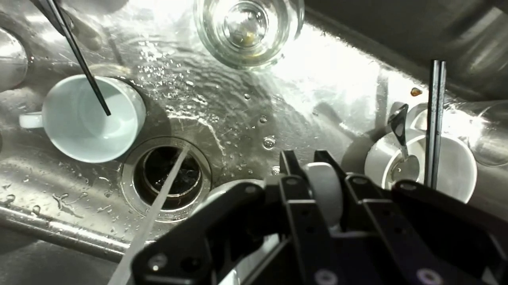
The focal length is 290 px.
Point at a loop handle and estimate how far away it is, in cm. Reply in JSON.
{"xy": [325, 194], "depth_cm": 13.4}
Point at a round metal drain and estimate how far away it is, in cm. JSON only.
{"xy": [158, 166], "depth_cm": 38.5}
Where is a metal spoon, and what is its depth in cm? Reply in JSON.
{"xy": [405, 167], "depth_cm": 36.1}
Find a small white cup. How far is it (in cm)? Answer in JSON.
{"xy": [456, 166], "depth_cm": 33.3}
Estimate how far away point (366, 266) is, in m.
0.083
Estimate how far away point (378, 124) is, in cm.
38.5
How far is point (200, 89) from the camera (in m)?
0.356
